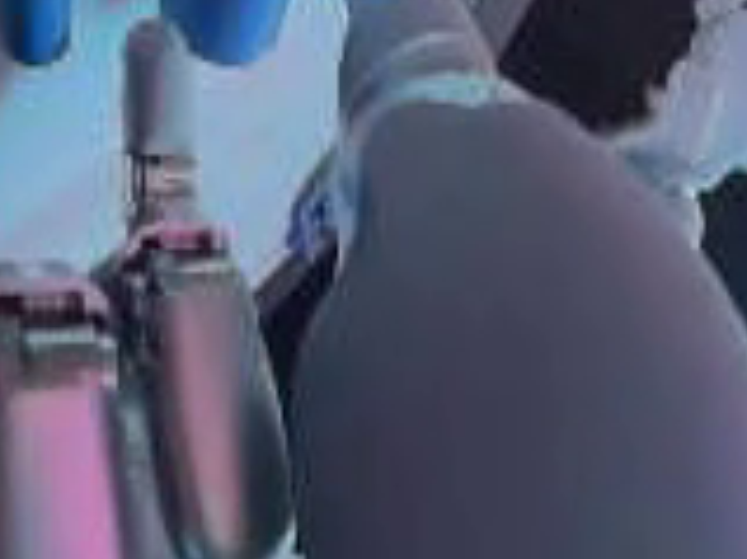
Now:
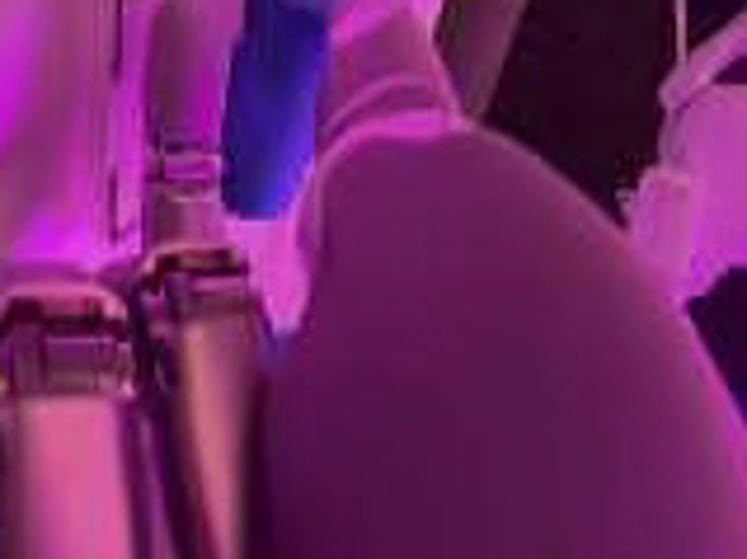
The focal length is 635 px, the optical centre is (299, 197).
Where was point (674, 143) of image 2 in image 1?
[703, 48]
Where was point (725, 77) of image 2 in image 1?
out of view
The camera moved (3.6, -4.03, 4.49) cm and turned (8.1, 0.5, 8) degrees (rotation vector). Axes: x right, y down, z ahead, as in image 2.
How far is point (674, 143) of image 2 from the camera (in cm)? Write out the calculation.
Same point in image 1: (703, 48)
Lens distortion: too large to triangulate
Depth by eye ~ 33.6 cm
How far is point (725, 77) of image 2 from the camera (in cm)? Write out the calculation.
Same point in image 1: out of view, so can't triangulate
Depth by eye ~ 33.5 cm
